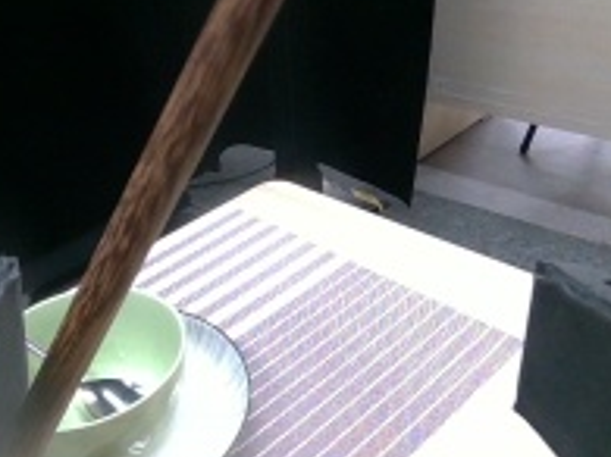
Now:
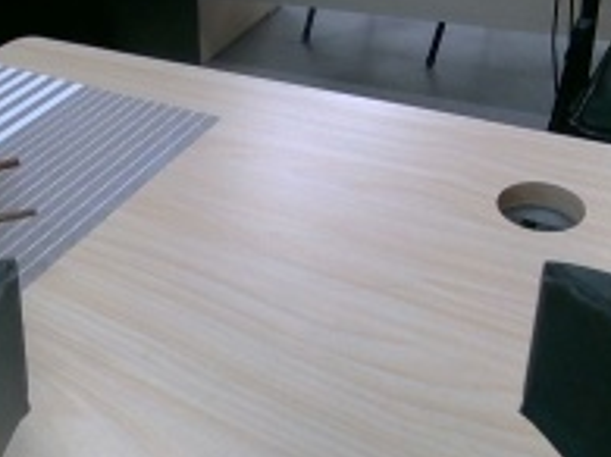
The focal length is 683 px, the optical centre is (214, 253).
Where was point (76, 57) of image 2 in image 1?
[335, 217]
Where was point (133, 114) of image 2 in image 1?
[412, 314]
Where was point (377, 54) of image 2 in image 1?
[608, 178]
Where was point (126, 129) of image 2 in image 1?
[406, 337]
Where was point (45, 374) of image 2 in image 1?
out of view
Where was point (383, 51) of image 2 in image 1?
out of view
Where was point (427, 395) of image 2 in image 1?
out of view
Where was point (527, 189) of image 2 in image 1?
out of view
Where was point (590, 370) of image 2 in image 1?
on the gripper
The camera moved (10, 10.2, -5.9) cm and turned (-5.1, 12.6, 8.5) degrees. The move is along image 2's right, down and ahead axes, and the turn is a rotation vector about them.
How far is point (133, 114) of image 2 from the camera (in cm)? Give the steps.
Same point in image 1: (412, 314)
Lens distortion: small
Corrected for the turn = (412, 314) rotated by (5.1, -12.6, -8.5) degrees = (259, 234)
Parallax in x = 259 - 133 = 126 px
Pixels from centre = 259 - 214 = 45 px
Depth = (focal length * move right - pixels from centre * move ahead) / parallax = (683 * 10 - 45 * (-5.9)) / 126 = (6830 - (-265.5)) / 126 = 7095.5 / 126 = 56.3 cm
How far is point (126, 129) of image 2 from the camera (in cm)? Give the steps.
Same point in image 1: (406, 337)
Lens distortion: small
Corrected for the turn = (406, 337) rotated by (5.1, -12.6, -8.5) degrees = (256, 257)
Parallax in x = 256 - 126 = 130 px
Pixels from centre = 256 - 214 = 42 px
Depth = (focal length * move right - pixels from centre * move ahead) / parallax = (683 * 10 - 42 * (-5.9)) / 130 = (6830 - (-247.8)) / 130 = 7077.8 / 130 = 54.4 cm
